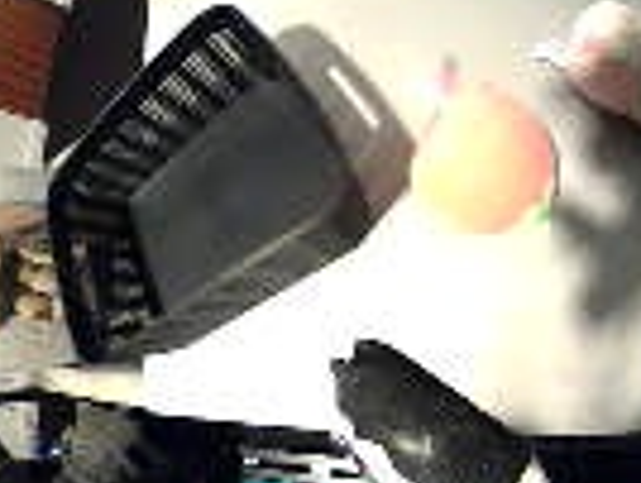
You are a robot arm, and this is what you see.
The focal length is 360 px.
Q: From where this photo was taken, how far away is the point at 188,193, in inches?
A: I'd say 19.3 in.
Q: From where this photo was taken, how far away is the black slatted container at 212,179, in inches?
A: I'd say 18.8 in.
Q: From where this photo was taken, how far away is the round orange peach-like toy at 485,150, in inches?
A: I'd say 10.5 in.
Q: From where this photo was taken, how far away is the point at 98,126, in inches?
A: I'd say 15.9 in.
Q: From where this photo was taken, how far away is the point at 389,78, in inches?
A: I'd say 16.5 in.
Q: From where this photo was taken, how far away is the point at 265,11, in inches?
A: I'd say 20.4 in.
